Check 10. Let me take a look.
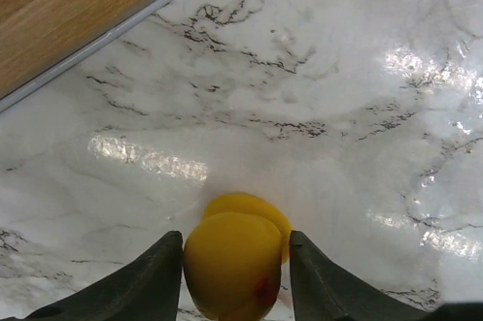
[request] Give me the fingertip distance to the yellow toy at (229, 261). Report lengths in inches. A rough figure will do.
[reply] Close to 1 in.
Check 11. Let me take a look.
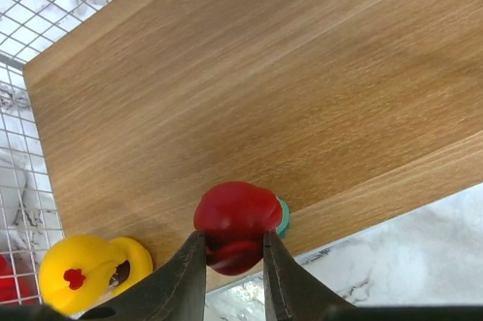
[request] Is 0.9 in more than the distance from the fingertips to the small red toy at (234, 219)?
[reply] Yes
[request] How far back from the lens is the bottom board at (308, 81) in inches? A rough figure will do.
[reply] I'd estimate 7 in.
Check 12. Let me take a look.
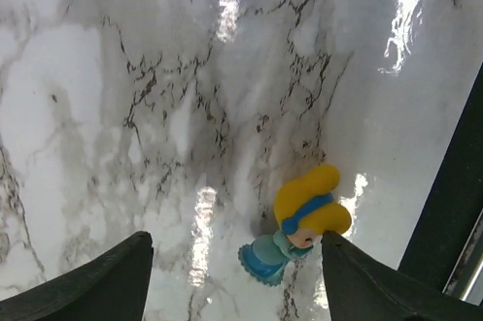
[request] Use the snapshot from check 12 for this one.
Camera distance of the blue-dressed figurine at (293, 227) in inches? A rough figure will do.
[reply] I'd say 6 in.
